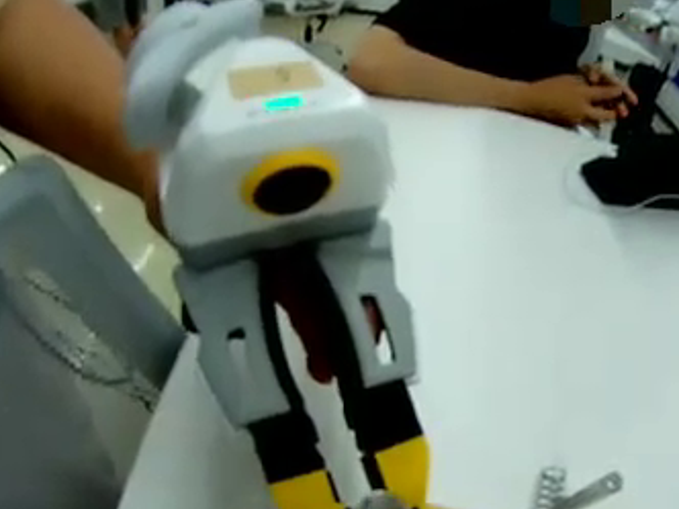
Q: Say how far point (444, 232) is from point (677, 76). (in millimeters) Return JSON.
A: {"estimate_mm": 4112}
Q: I'm checking: point (444, 232) further than 900 mm from the camera? Return JSON.
A: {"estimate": false}
Q: Relative to the camera, is point (448, 107) nearer than point (416, 452)? Return JSON.
A: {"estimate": false}
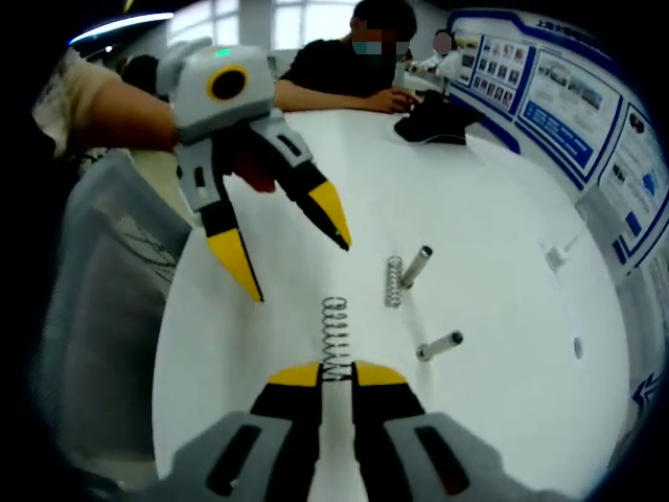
Q: Say how far point (422, 149) is from point (396, 136). (in millimeters) Return JSON.
A: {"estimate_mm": 69}
Q: I'm checking: point (468, 272) further than 400 mm from the camera? Return JSON.
A: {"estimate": false}
Q: Relative to the camera, is point (197, 206) nearer than point (396, 136)? Return JSON.
A: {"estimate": true}
